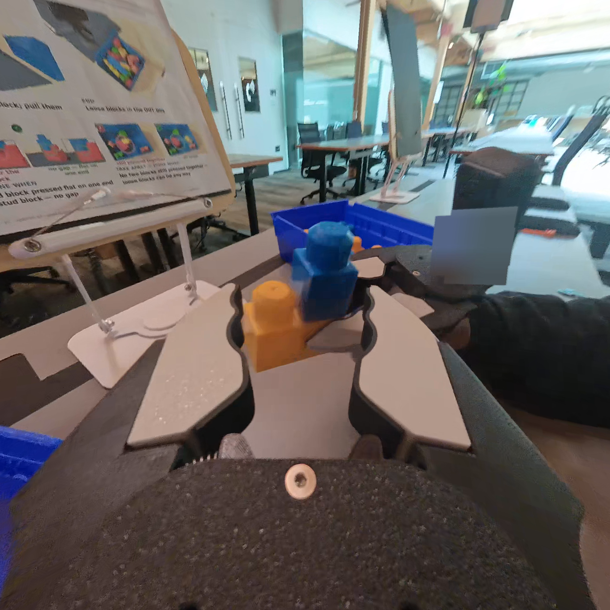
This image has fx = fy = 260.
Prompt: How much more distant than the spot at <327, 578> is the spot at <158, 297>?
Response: 42.4cm.

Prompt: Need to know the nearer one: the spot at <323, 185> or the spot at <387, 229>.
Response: The spot at <387, 229>.

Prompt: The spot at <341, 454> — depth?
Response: 24.2cm.

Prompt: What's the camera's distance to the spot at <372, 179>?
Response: 474.4cm.

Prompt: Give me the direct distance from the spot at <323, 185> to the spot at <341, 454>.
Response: 354.8cm.

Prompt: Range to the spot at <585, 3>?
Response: 395.4cm.

